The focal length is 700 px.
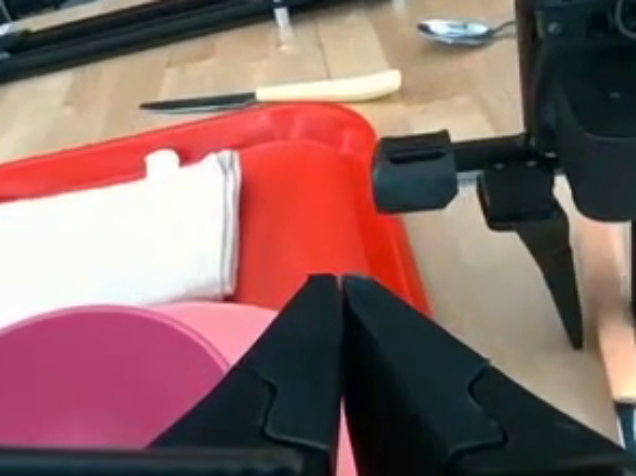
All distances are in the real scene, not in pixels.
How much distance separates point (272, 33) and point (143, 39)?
0.435 ft

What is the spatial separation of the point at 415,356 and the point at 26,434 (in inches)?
9.51

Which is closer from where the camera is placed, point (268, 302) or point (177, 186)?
point (268, 302)

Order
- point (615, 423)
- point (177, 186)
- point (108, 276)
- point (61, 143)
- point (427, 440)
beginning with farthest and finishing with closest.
point (61, 143) → point (177, 186) → point (108, 276) → point (615, 423) → point (427, 440)

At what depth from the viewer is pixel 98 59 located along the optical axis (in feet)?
2.182

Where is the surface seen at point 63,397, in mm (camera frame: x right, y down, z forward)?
(-103, 64, 276)

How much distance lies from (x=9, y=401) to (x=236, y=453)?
268mm

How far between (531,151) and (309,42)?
0.357 metres

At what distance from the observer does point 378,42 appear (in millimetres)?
581

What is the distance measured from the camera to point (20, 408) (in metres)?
0.272

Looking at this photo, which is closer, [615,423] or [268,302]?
[615,423]

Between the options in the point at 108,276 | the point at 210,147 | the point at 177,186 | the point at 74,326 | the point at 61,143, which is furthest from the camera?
the point at 61,143

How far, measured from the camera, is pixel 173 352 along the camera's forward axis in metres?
0.260

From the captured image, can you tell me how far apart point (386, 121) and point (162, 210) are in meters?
0.167

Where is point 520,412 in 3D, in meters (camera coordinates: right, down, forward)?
(0.018, 0.016, 0.067)

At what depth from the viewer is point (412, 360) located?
3.05 inches

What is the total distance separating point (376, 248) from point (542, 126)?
0.125 metres

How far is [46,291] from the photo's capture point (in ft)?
1.326

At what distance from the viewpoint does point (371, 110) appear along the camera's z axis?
0.502 metres

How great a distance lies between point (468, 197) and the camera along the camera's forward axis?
0.412m

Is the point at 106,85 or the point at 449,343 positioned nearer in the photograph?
the point at 449,343

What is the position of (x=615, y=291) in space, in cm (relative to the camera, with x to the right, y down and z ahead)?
(13.5, 2.4, 33.7)

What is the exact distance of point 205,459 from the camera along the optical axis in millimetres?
36
